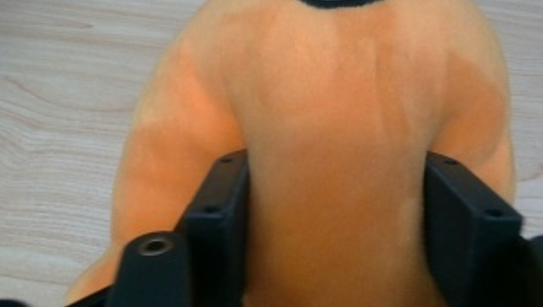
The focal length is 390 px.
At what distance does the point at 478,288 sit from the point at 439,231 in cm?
1.4

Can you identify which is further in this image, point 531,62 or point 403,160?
point 531,62

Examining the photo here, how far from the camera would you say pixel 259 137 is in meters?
0.091

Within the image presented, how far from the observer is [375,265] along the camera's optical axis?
3.24 inches

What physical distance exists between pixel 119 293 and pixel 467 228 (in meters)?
0.060

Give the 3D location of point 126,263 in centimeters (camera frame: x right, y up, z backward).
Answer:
(-2.3, -1.8, -6.4)

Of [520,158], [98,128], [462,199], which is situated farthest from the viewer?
[98,128]

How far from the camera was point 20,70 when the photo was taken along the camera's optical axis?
0.249 meters

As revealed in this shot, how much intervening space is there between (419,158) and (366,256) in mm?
26

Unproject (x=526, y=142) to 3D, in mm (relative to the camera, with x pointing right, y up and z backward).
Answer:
(130, 5, -188)

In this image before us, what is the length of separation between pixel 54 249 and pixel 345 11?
15.7cm

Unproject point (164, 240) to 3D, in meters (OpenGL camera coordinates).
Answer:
(-0.019, -0.016, -0.070)

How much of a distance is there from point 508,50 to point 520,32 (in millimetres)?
23

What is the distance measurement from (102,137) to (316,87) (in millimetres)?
159

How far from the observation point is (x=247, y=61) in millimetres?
94

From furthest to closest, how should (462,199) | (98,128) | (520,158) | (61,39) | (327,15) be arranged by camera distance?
(61,39) > (98,128) > (520,158) > (327,15) > (462,199)

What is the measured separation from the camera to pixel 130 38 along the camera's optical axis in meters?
0.263

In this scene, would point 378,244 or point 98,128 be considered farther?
point 98,128

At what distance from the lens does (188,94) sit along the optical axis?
0.102 m

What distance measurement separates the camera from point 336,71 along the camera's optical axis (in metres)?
0.088

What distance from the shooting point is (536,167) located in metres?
0.179

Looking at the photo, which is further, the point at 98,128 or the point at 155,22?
the point at 155,22

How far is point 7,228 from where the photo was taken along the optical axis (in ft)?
0.593
